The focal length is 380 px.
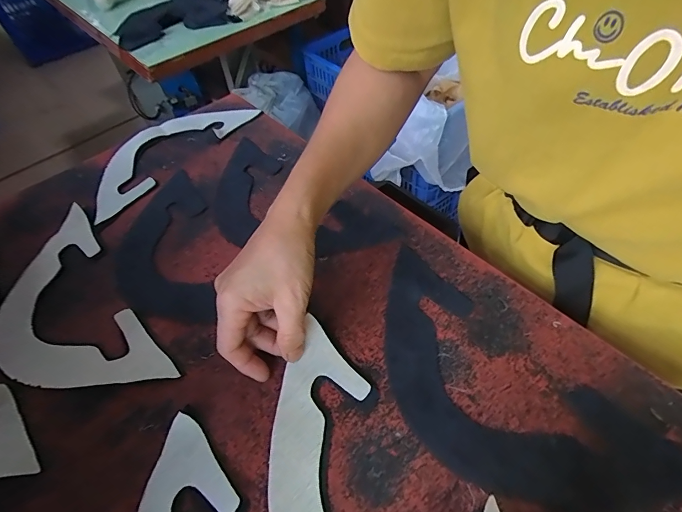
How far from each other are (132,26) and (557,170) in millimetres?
1067

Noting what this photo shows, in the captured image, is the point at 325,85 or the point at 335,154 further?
the point at 325,85

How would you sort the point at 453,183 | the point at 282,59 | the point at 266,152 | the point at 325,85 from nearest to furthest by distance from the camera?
the point at 266,152
the point at 453,183
the point at 325,85
the point at 282,59

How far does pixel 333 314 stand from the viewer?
0.342m

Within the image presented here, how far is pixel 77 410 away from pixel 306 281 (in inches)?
8.41

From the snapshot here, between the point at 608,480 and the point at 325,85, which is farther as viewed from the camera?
the point at 325,85

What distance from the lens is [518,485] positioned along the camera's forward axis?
252 mm

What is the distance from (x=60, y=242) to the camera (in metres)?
0.417

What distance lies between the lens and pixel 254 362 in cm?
30.2

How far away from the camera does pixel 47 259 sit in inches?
15.94

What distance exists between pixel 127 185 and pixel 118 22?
71.9 cm

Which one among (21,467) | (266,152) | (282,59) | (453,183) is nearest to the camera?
(21,467)

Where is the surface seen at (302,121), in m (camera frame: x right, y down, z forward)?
(-0.119, -0.417, 1.184)

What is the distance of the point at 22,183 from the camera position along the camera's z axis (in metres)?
1.805

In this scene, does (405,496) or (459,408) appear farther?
(459,408)

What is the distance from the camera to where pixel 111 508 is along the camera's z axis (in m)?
0.263

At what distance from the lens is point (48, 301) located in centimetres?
37.6

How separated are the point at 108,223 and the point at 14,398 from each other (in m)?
0.197

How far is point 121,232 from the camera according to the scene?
42.4 cm

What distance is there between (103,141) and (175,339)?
1830 millimetres

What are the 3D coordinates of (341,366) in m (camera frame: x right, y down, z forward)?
(0.001, 0.089, 0.307)

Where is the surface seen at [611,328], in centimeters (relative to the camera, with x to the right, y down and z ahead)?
(24.6, 6.6, 34.8)

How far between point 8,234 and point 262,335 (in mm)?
367
